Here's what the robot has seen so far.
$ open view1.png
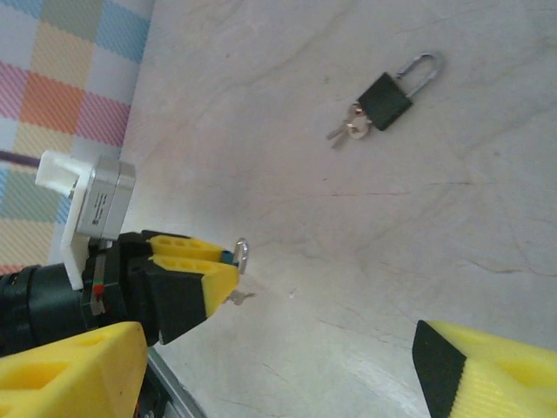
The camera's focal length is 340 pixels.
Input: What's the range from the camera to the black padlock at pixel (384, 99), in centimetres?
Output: It's 23.9 cm away.
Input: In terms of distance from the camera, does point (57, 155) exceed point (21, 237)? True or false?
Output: False.
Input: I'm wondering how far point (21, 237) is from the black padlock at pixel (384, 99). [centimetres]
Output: Looks like 68.0 cm.
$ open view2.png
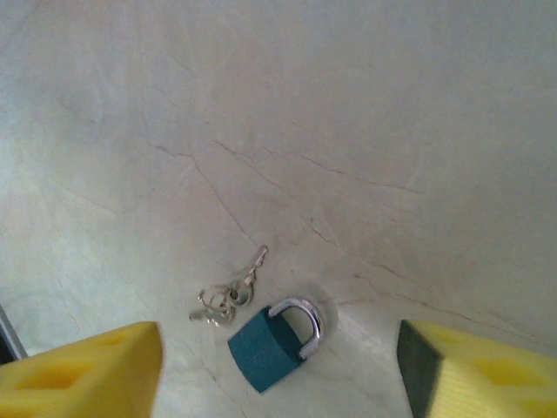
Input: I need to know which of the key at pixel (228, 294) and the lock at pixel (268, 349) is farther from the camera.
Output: It's the key.
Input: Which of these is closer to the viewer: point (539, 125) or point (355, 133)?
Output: The nearer one is point (539, 125).
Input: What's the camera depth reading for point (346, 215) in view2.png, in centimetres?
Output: Point (346, 215) in view2.png sits about 11.6 cm away.
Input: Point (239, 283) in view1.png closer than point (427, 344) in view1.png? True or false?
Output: False.
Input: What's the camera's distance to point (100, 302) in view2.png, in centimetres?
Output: Approximately 21.3 cm.
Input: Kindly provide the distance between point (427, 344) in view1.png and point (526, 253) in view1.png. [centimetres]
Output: Roughly 13.2 cm.
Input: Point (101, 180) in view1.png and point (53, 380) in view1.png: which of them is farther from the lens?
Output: Point (101, 180) in view1.png is the more distant one.
